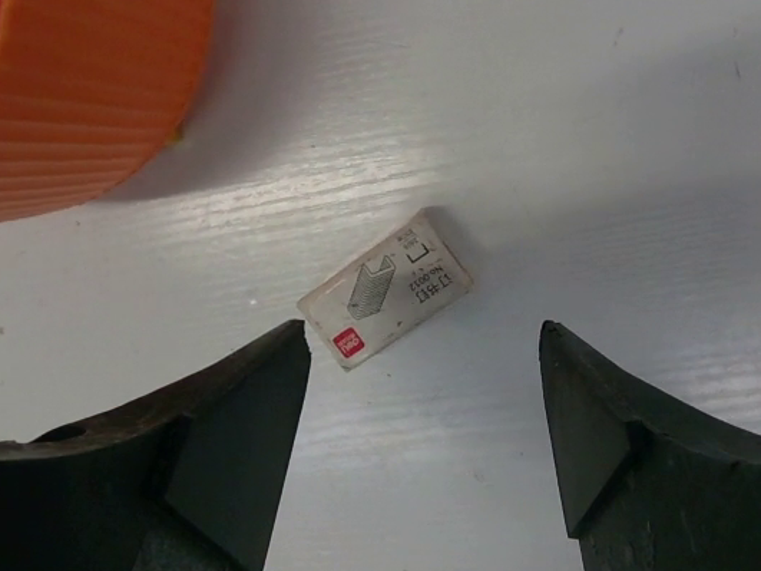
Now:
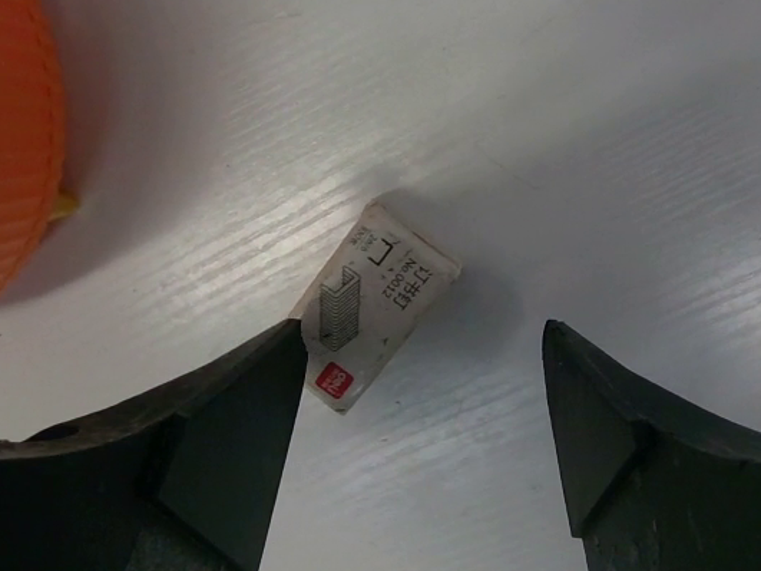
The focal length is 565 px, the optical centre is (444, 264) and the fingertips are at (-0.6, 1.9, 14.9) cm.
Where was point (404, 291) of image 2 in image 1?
[426, 289]
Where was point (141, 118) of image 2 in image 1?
[255, 86]
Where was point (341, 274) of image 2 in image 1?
[381, 261]
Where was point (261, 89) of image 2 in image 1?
[359, 95]
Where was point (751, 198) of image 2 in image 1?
[716, 298]
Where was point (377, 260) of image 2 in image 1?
[413, 259]
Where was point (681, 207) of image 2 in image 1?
[660, 288]
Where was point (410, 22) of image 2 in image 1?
[492, 80]
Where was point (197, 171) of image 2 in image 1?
[285, 142]
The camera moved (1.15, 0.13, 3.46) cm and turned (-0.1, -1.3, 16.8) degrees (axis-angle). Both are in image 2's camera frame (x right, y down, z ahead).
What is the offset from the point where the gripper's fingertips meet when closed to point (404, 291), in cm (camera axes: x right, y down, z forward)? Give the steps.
Same point in image 1: (426, 289)
Lens distortion: small
Without the rotation = (426, 289) rotated by (0.1, 1.3, -16.8) degrees = (446, 290)
Disparity in x = 446 - 404 = 42 px
Pixels from centre = 446 - 444 = 2 px
Depth = (focal length * move right - pixels from centre * move ahead) / disparity = (565 * 1.15 - 2 * 3.46) / 42 = (649.75 - 6.92) / 42 = 642.83 / 42 = 15.3 cm
Right of the camera = (x - centre x) * depth / focal length = (404 - 444) * 15.3 / 565 = -1.1 cm
Down from the camera = (y - centre y) * depth / focal length = (291 - 264) * 15.3 / 565 = 0.7 cm
From the fingertips = (right, down, depth) - fingertips = (-1.1, 0.7, 15.3) - (-0.6, 1.9, 14.9) = (-0.5, -1.2, 0.4) cm
Would closing now pinch that exact spot? maybe
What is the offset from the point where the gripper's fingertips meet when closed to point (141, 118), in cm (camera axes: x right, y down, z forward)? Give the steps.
Same point in image 1: (255, 86)
Lens distortion: small
Without the rotation = (255, 86) rotated by (0.1, 1.3, -16.8) degrees = (226, 146)
Disparity in x = 226 - 141 = 85 px
Pixels from centre = 226 - 444 = -218 px
Depth = (focal length * move right - pixels from centre * move ahead) / disparity = (565 * 1.15 - (-218) * 3.46) / 85 = (649.75 - (-754.28)) / 85 = 1404.03 / 85 = 16.5 cm
Right of the camera: about -9.0 cm
Down from the camera: about -4.3 cm
From the fingertips = (right, down, depth) - fingertips = (-9.0, -4.3, 16.5) - (-0.6, 1.9, 14.9) = (-8.4, -6.2, 1.6) cm
Would closing now pinch that exact spot? no
